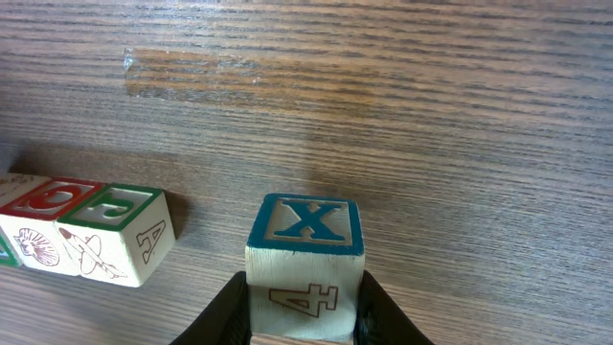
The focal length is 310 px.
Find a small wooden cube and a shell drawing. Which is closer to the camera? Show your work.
Small wooden cube: pixel (305, 244), depth ≈ 7.8 cm
Shell drawing: pixel (36, 247), depth ≈ 12.9 cm
Comparison: 7.8 < 12.9
Closer to the camera: small wooden cube
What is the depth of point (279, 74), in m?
0.10
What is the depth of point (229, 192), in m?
0.13
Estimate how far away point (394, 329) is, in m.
0.06
